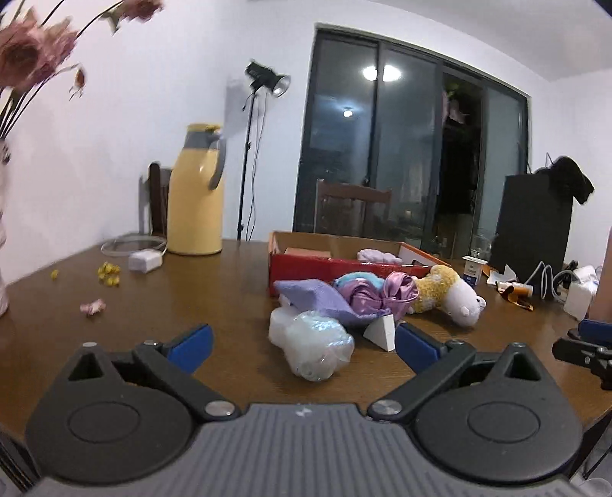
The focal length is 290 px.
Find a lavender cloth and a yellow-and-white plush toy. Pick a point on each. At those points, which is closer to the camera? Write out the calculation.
Lavender cloth: at (321, 302), depth: about 31.5 cm
Yellow-and-white plush toy: at (452, 293), depth: about 39.9 cm
Comparison: 31.5 < 39.9
Closer to the camera: lavender cloth
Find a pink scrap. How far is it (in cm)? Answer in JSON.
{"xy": [93, 307], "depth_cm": 30.1}
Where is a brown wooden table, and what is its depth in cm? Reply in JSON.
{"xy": [126, 305], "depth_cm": 34.6}
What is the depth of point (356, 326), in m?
0.342
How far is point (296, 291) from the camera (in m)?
0.313
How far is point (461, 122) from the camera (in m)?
2.206
